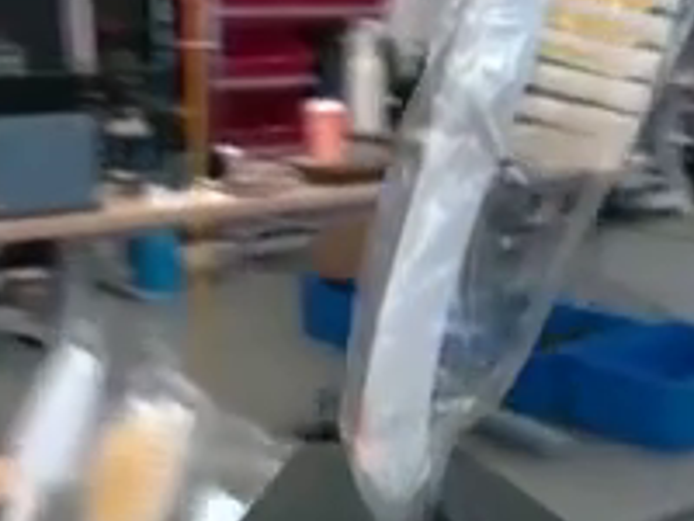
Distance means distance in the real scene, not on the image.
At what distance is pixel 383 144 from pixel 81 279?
3.055 feet

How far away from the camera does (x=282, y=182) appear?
2458 mm

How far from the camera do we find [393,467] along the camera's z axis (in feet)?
0.321

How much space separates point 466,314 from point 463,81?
0.020 metres

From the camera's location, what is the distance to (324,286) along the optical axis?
3.849 meters

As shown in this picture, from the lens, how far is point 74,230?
2048 mm

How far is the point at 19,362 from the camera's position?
345.3cm

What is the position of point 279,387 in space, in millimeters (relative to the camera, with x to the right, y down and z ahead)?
(-210, 382, 3351)

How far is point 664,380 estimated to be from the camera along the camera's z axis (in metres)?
3.161

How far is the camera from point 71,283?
2450mm

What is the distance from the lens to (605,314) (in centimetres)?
345.4

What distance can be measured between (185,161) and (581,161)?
7.857 ft

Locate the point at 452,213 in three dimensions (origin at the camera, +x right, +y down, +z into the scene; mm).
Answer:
(9, -4, 98)

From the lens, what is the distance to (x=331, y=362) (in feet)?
11.736

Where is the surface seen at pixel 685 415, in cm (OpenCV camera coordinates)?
(85.9, 39.8, 291.9)
